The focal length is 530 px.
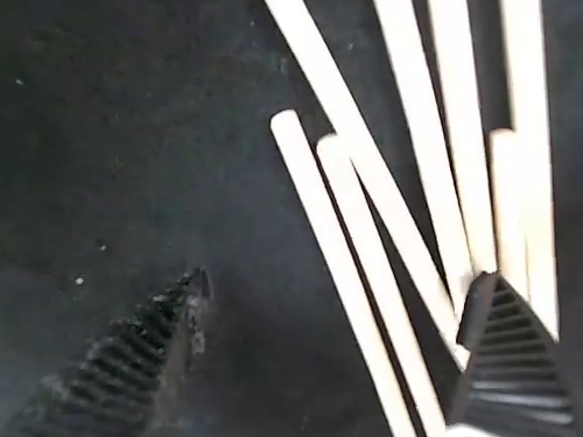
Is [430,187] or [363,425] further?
[363,425]

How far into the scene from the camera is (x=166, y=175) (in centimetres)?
11.9

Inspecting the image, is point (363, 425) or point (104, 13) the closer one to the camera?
point (104, 13)

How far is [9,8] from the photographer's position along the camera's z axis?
0.100m

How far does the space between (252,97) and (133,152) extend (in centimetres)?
2.9

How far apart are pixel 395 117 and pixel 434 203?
0.022 m

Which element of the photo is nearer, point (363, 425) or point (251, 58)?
point (251, 58)

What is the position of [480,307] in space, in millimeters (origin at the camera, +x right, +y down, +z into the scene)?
(37, 18, 109)

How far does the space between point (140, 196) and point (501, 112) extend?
0.081m

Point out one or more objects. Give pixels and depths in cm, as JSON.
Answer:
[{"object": "loose chopsticks", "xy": [351, 139], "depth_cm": 11.3}]

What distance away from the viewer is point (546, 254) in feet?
0.423

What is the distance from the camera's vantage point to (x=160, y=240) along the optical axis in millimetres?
127

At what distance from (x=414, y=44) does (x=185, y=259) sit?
0.071m

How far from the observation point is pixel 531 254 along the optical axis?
0.129 metres

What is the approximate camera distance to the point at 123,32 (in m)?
0.103

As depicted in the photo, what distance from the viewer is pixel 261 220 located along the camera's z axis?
125 mm

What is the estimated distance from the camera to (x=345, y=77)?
0.108m

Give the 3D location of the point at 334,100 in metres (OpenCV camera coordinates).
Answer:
(0.009, -0.024, 0.109)
